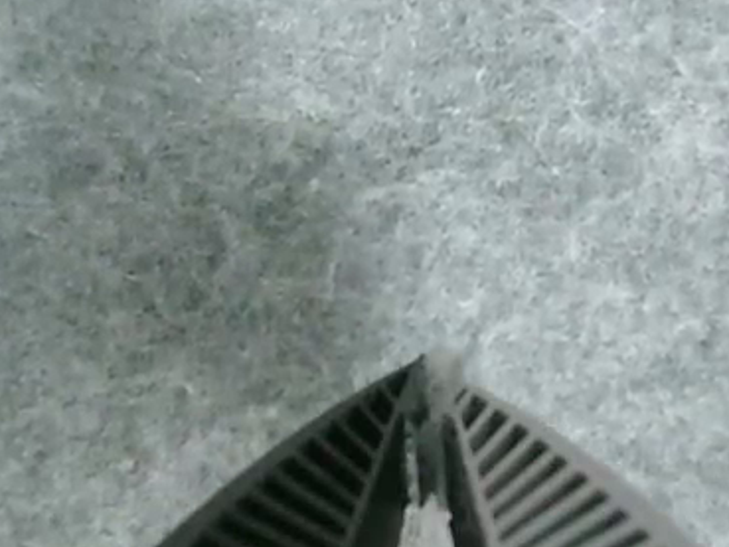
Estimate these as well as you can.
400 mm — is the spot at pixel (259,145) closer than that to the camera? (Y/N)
Y
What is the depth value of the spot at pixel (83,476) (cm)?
17.4 cm
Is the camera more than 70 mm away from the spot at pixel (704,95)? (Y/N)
Y
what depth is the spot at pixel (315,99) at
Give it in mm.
175 mm
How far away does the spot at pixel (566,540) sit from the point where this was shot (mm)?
92 mm
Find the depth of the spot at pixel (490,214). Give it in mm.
166 mm
